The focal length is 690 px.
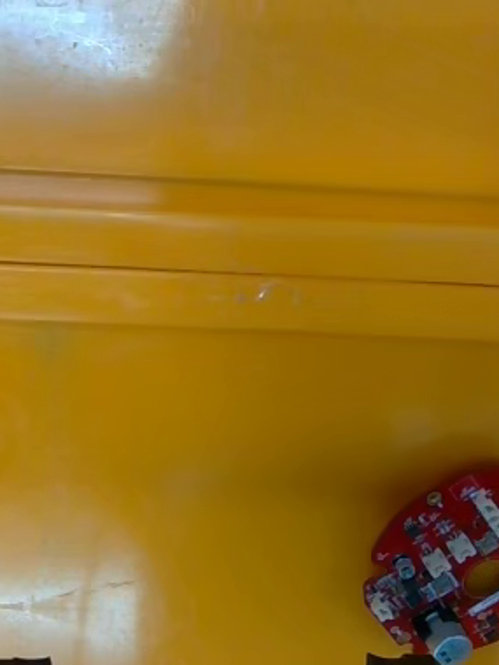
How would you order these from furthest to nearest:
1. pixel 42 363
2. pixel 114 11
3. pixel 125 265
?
1. pixel 42 363
2. pixel 114 11
3. pixel 125 265

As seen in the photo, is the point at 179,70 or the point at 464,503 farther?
the point at 464,503

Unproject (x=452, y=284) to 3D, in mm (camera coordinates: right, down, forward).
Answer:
(54, -13, 186)

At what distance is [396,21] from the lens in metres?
0.229

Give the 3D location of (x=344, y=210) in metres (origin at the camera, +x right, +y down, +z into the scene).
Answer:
(0.028, -0.036, 0.206)

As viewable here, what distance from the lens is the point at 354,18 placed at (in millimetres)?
227

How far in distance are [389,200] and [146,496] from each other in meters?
0.142

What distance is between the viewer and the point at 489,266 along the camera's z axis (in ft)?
0.607

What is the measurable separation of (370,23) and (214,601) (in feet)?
0.736

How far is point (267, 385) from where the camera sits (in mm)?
257

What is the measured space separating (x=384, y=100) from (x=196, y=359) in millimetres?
110

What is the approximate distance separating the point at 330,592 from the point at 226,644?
0.163 ft

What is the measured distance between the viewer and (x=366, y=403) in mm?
262

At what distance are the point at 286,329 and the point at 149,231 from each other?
0.145 ft

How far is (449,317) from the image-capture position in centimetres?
18.8

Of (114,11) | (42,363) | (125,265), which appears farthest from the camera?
(42,363)

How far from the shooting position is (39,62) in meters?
0.223

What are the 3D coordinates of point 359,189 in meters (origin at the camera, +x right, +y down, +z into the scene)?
(0.038, -0.049, 0.241)

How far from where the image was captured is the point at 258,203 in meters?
0.208

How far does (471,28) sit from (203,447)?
17.2cm

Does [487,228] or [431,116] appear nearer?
[487,228]

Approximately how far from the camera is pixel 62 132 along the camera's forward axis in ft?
0.751
